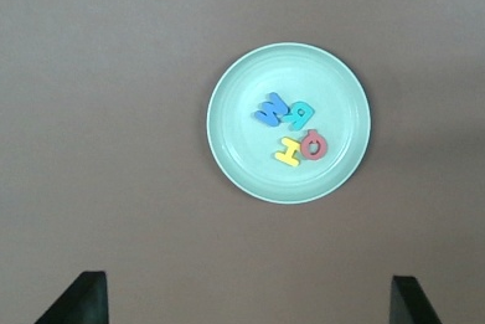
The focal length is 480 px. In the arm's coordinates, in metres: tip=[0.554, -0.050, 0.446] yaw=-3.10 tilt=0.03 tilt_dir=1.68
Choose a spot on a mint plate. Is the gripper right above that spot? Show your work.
Mint plate: pixel (241, 169)
Spot straight below the gripper: (271, 126)
Offset right in the picture ≈ -0.039 m
Offset up in the picture ≈ -0.054 m
Picture right, in the arm's axes = (cos(yaw), sin(yaw)) = (cos(-3.10), sin(-3.10)) = (-0.999, -0.042)
Picture up, in the arm's axes = (-sin(yaw), cos(yaw)) = (0.042, -0.999)
Move = offset right × picture right + offset up × picture up = -0.039 × (-0.999, -0.042) + (-0.054) × (0.042, -0.999) = (0.037, 0.056) m
New position = tip + move = (0.554, -0.050) + (0.037, 0.056) = (0.591, 0.006) m
Distance to move = √(0.037² + 0.056²) = 0.067 m
Lined up (within 0.02 m)? 0.067 ≥ 0.02, so no
